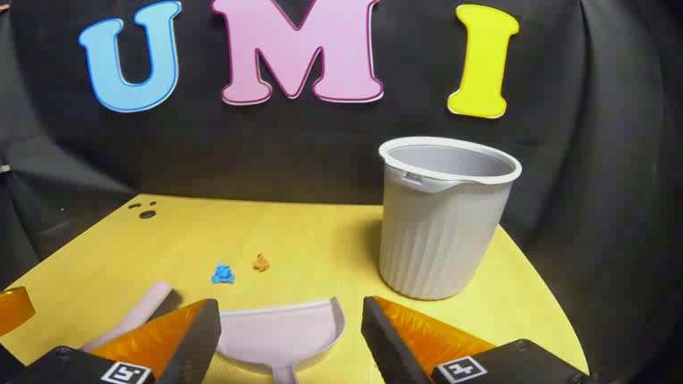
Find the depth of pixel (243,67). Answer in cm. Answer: 55.3 cm
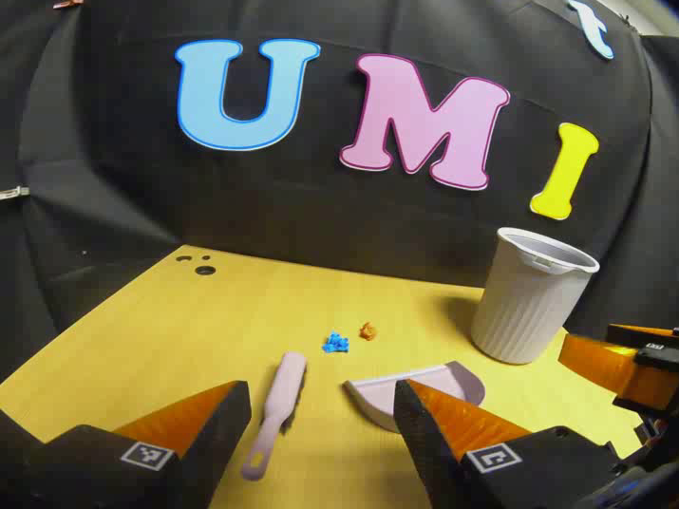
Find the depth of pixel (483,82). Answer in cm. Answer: 51.6 cm
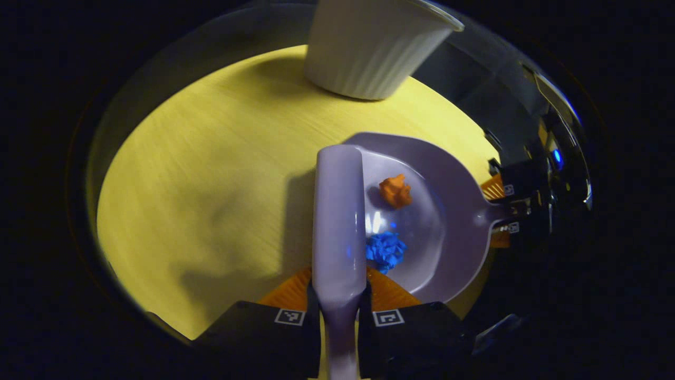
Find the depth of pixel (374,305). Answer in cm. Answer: 7.3 cm
